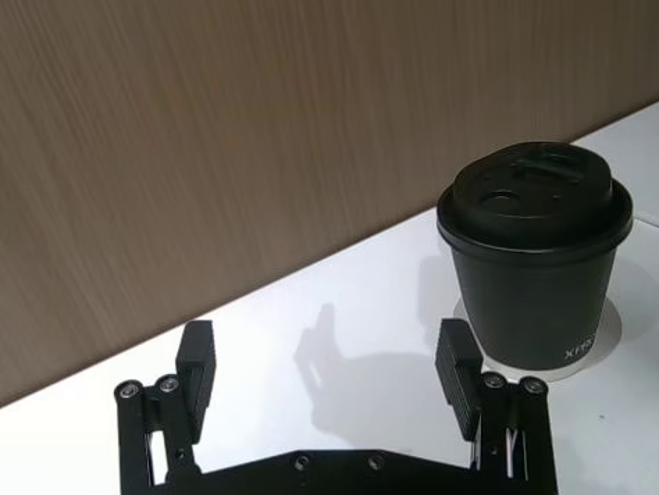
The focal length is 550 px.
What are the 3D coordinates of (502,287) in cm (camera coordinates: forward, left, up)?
(25.9, -8.1, -1.8)

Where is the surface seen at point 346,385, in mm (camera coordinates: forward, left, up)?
(323, -10, -80)

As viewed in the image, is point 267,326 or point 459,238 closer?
point 459,238

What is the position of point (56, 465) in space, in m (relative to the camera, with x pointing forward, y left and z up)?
(0.309, 0.156, -0.124)

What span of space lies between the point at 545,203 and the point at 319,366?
16.7 cm

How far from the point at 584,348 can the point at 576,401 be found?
27 mm

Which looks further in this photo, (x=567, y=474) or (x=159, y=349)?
(x=159, y=349)

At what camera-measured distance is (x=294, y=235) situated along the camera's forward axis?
1.379ft

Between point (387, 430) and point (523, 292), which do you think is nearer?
point (523, 292)

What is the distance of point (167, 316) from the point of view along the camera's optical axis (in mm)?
395

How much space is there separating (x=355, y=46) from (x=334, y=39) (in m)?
0.018

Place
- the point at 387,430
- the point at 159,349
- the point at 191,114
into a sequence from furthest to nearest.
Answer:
the point at 159,349
the point at 191,114
the point at 387,430

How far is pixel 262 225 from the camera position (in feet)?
1.320

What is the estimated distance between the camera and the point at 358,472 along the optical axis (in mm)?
122

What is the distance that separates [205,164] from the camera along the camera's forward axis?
0.361m

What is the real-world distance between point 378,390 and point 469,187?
0.126m

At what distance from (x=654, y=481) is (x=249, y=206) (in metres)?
0.279

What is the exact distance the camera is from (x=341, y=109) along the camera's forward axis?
394mm

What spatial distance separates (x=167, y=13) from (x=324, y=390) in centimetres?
23.9

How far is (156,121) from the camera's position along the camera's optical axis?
33.3 centimetres

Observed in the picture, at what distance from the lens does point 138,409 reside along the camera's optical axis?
0.150 metres

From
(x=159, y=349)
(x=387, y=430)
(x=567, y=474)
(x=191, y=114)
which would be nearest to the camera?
(x=567, y=474)

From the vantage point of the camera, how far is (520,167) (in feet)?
0.898
